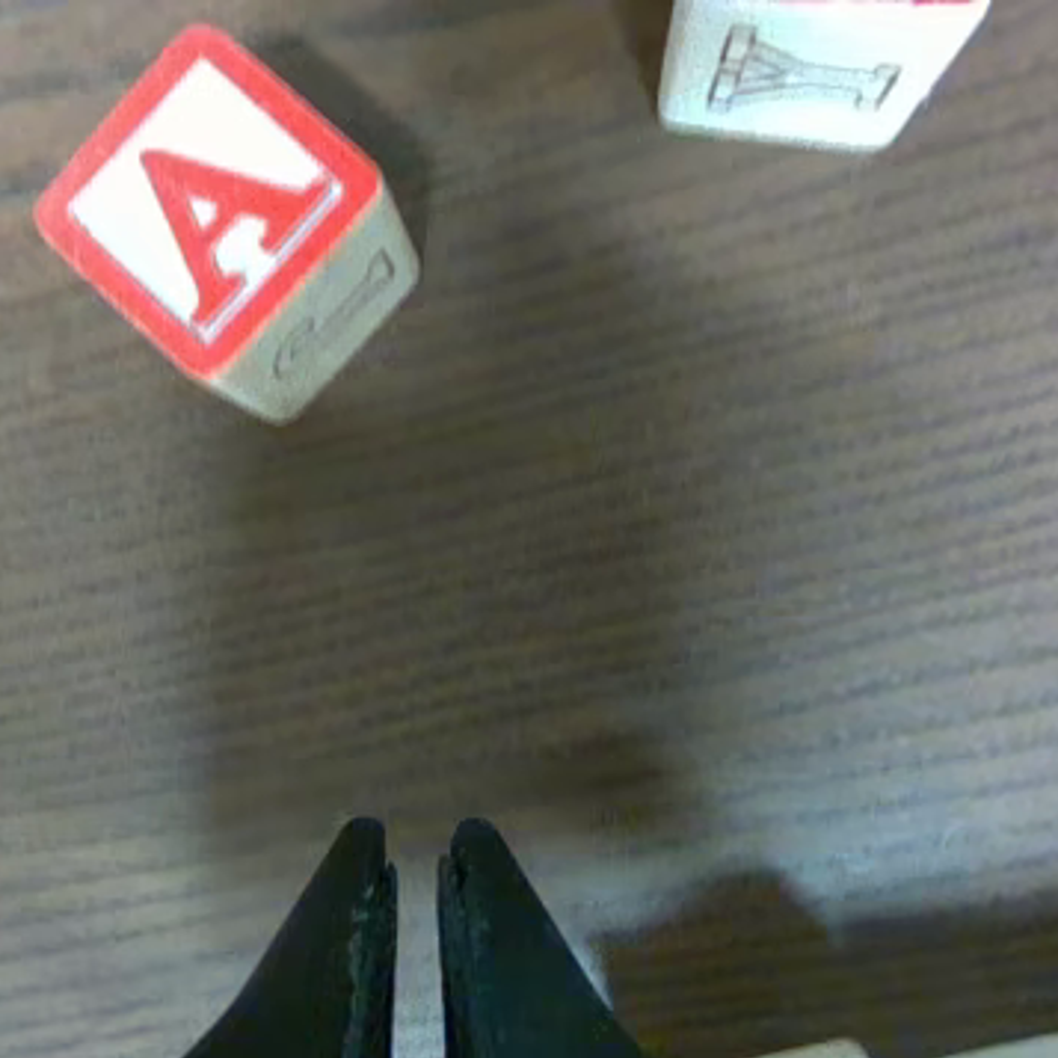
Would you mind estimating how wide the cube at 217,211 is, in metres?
Somewhere near 0.039 metres.
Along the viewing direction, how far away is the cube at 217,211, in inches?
I'd say 4.0 inches.
